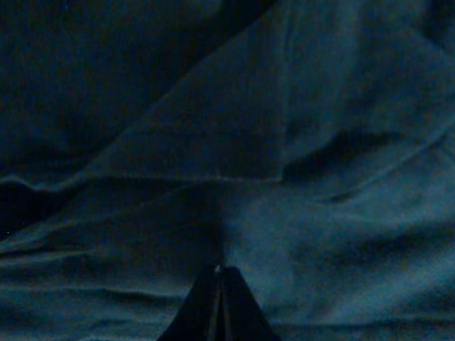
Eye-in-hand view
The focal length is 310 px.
I want to touch the cloth at (x=81, y=146). How should I move, in my own frame?
A: left 4.4 cm, down 3.8 cm, forward 1.9 cm B: right 4.4 cm, down 3.8 cm, forward 1.9 cm C: right 4.4 cm, up 3.8 cm, forward 1.9 cm D: left 4.4 cm, up 3.8 cm, forward 1.9 cm

D

